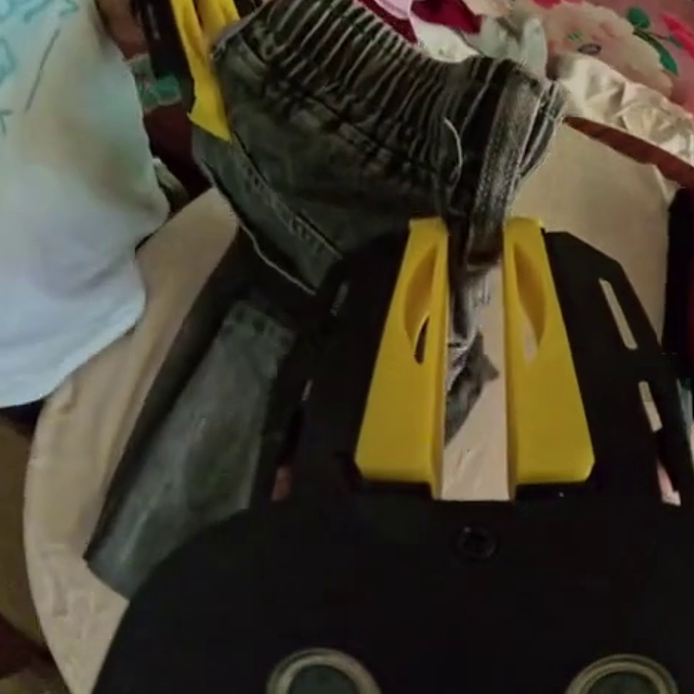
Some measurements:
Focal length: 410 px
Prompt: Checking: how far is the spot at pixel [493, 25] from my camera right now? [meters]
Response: 0.497 m

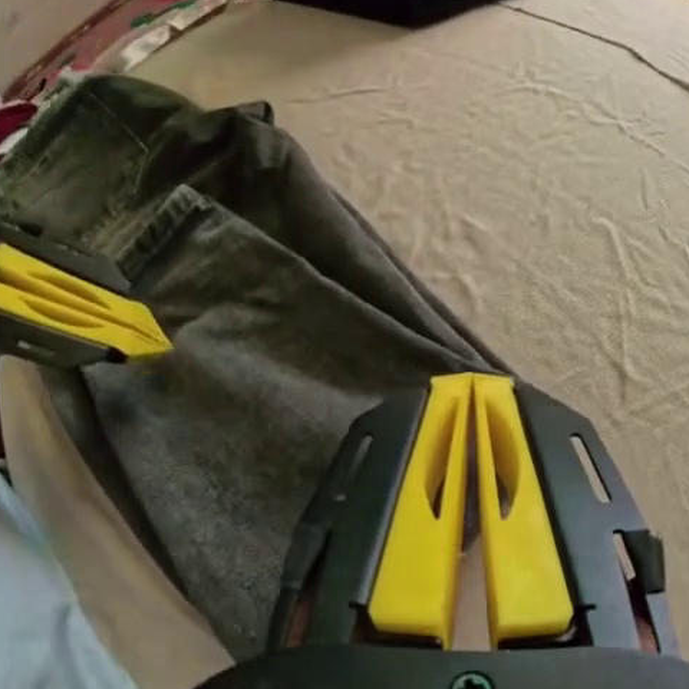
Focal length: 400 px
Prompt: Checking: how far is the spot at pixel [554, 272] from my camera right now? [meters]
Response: 0.237 m

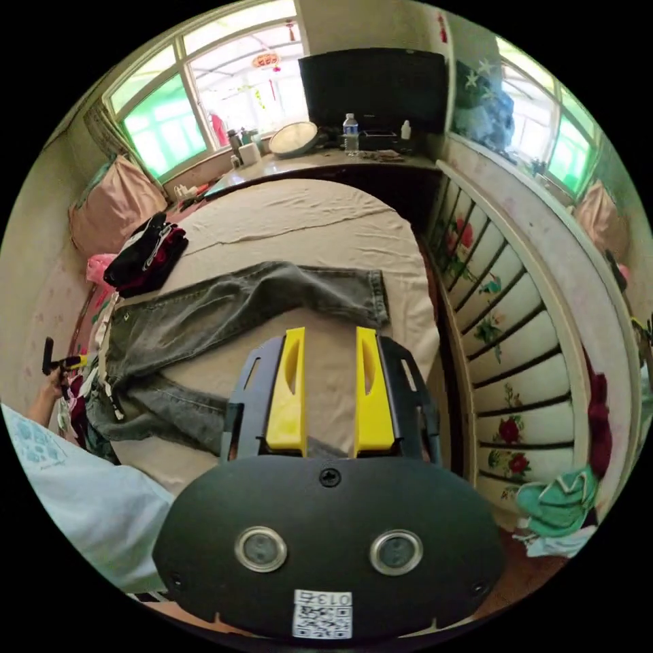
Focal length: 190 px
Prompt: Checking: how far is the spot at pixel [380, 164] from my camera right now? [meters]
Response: 0.656 m

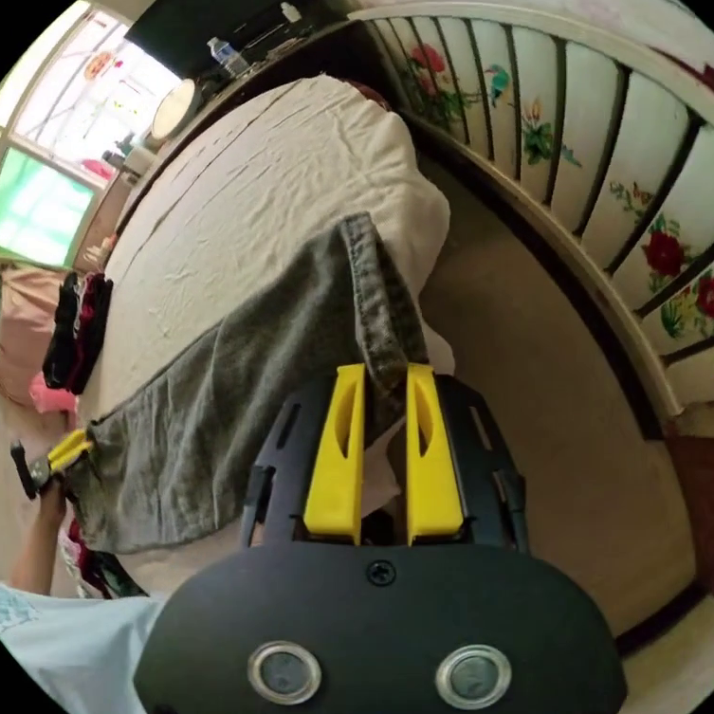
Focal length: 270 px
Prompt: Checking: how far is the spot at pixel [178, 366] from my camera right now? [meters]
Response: 0.265 m

